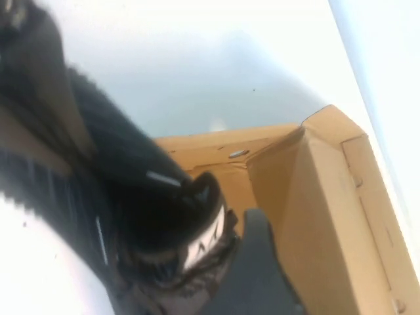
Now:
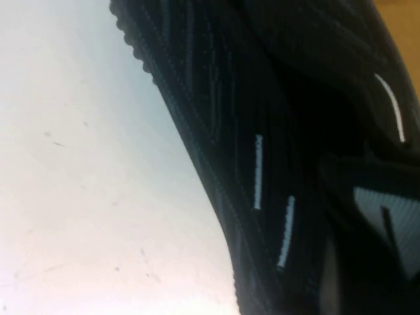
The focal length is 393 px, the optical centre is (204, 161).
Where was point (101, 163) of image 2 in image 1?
out of view
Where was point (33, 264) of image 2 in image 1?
out of view
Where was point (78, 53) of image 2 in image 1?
out of view
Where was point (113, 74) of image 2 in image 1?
out of view
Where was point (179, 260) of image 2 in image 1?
out of view
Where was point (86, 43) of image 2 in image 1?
out of view
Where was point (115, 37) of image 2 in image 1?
out of view
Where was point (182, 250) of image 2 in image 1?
out of view
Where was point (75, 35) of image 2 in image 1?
out of view
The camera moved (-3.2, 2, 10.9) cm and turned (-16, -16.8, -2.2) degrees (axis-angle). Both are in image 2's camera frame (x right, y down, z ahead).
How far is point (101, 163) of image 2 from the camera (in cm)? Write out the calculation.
Match in image 1: out of view, so can't triangulate
Depth by eye ≈ 33.6 cm
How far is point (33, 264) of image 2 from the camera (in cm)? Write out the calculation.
Match in image 1: out of view, so can't triangulate
Depth by eye ≈ 32.8 cm
